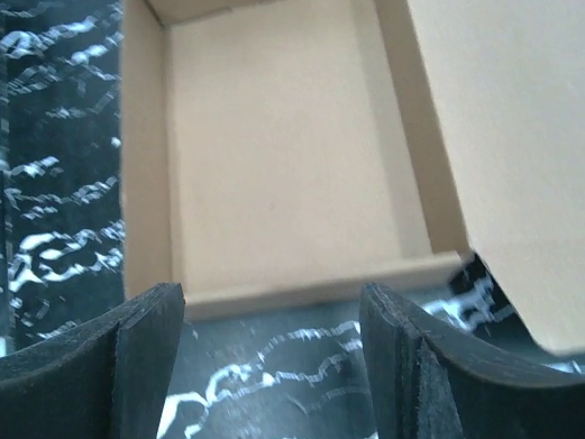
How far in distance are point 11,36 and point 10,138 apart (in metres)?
0.110

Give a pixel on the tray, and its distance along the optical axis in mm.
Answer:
[270,136], 333 mm

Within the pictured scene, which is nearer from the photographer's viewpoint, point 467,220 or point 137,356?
point 137,356

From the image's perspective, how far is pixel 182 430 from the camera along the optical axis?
273mm

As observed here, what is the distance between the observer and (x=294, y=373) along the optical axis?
275 millimetres

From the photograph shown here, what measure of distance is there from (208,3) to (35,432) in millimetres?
369

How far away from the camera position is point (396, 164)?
0.311 meters

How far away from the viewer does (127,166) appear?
0.914 ft

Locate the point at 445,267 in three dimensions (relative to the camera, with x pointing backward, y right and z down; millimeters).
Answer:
(-228, 79, 25)

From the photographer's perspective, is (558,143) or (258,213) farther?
(258,213)

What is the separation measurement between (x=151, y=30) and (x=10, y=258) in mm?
209

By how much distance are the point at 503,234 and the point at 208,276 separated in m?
0.187

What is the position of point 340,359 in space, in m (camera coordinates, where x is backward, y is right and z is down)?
(-0.273, 0.030, 0.088)

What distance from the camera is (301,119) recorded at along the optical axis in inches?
13.13

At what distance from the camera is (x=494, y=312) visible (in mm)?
270

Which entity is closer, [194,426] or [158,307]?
[158,307]

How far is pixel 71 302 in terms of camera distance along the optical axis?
1.029 ft

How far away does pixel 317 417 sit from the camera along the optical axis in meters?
0.264
